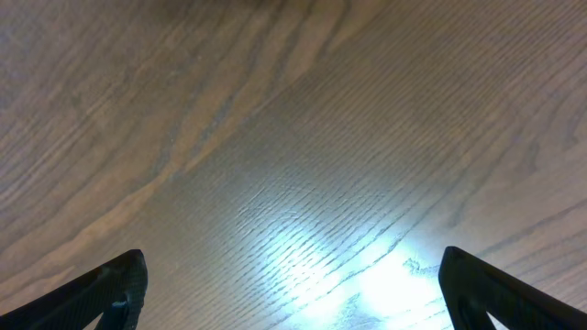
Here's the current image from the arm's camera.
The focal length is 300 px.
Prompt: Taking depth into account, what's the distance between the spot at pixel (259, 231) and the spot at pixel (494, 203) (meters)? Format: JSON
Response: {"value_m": 0.202}

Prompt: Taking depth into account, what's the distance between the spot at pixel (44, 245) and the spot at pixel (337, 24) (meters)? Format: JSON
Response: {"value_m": 0.322}

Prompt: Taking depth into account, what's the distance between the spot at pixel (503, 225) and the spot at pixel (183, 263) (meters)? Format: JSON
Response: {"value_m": 0.283}

